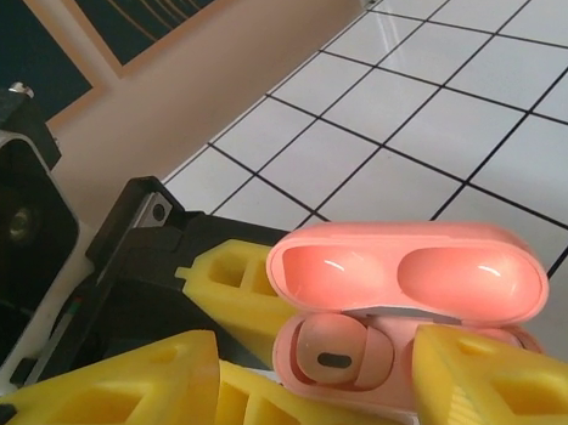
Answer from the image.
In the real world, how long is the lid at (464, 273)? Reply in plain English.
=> The longest side of the lid at (464, 273) is approximately 2.3 inches.
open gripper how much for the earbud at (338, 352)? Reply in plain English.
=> Measured across, the earbud at (338, 352) comes to 0.6 inches.
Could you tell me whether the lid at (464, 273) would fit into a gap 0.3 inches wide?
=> No.
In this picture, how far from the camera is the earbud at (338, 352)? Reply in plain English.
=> The earbud at (338, 352) lies at roughly 4.1 inches from the camera.
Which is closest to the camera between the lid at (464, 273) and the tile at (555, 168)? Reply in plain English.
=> Looking at the lid at (464, 273) and the tile at (555, 168), what sits nearer the lens is the lid.
